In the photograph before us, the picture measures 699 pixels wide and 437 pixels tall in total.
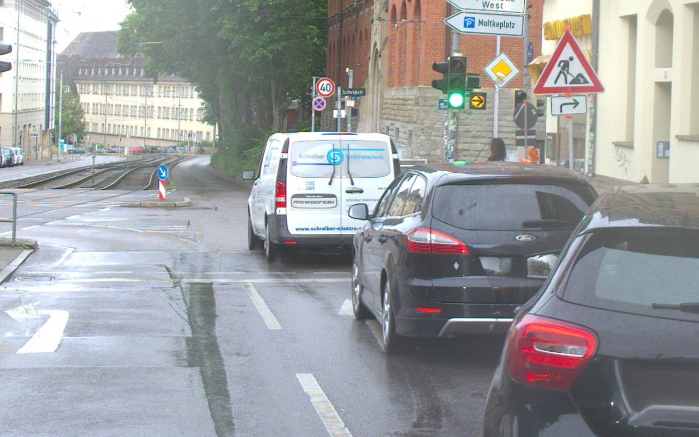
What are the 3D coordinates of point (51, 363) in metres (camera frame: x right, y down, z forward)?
(-2.20, 1.06, 12.76)

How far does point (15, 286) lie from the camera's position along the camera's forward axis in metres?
20.0

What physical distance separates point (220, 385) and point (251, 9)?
6886 cm

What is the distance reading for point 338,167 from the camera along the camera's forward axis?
77.2 ft

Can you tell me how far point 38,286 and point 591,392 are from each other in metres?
14.9

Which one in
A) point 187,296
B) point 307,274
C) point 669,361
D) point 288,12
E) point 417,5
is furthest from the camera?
point 288,12

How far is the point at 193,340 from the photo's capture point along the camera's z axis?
1433cm

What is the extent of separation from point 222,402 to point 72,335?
3.99m

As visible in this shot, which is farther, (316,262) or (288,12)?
(288,12)

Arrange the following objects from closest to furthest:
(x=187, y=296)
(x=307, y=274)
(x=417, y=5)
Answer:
(x=187, y=296) → (x=307, y=274) → (x=417, y=5)

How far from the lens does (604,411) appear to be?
5.67 m

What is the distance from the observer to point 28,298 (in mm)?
18718

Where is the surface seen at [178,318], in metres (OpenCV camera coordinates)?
(-1.62, 0.94, 16.45)

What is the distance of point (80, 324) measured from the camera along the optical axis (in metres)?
15.7

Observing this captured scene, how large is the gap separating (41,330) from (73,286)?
16.1ft

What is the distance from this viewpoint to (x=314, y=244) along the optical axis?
76.1 ft

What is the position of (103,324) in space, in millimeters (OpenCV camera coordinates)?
(-2222, 952, 15626)

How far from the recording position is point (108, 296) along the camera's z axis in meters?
18.9

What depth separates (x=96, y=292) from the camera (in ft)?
64.4

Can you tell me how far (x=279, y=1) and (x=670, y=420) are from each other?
232ft

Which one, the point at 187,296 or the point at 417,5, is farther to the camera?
the point at 417,5

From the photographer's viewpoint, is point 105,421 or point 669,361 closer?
point 669,361

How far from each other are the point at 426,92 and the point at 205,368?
42995 mm
